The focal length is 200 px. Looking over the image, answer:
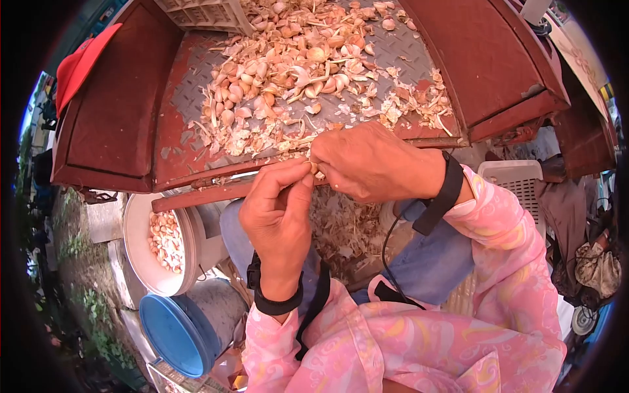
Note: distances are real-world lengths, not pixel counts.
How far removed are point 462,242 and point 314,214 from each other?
0.485 metres

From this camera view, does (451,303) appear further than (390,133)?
Yes

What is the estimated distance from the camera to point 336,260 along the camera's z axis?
668 millimetres

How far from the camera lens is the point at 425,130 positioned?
295 mm

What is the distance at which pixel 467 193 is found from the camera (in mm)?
164

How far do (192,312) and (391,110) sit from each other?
0.682 meters

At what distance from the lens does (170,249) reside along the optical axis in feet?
1.693

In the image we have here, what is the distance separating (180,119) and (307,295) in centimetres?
43.8

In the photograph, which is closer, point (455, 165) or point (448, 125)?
point (455, 165)

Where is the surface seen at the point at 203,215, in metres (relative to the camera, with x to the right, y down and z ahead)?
(-0.333, 0.042, 0.496)

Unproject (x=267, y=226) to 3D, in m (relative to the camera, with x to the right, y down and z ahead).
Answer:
(-0.047, 0.022, 0.168)

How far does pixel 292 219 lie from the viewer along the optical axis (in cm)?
17.7

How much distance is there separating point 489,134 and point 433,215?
19.3cm

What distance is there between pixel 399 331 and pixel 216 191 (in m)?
0.342

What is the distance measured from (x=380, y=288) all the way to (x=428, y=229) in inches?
7.77

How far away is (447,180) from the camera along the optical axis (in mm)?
162

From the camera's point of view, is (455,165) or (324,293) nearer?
(455,165)

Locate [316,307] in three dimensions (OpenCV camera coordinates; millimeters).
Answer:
(-11, 207, 352)

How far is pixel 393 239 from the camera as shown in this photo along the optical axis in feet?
2.263

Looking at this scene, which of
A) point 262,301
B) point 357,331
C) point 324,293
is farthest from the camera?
point 324,293

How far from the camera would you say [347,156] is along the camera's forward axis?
162 mm

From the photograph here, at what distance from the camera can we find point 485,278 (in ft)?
0.637

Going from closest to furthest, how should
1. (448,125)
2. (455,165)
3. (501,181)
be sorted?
1. (455,165)
2. (448,125)
3. (501,181)
